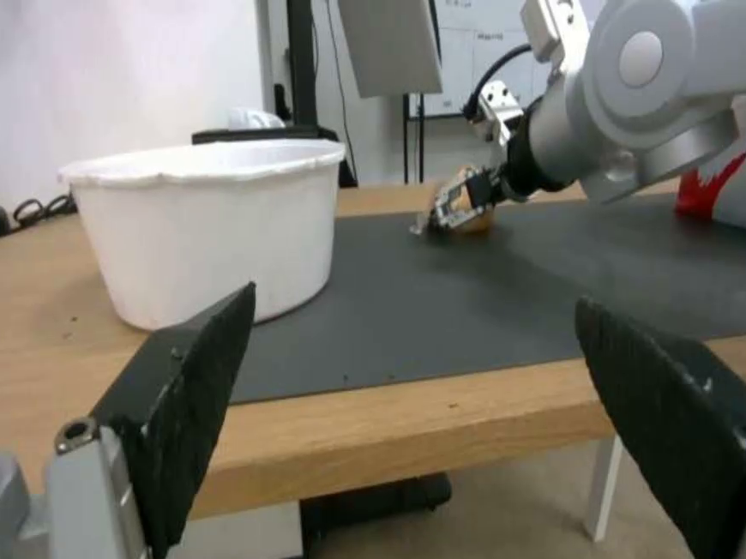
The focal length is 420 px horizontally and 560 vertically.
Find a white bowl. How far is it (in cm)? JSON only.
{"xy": [189, 224], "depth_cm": 27.4}
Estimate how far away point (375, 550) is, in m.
1.143
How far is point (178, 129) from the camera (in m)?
0.753
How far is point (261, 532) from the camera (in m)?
1.042
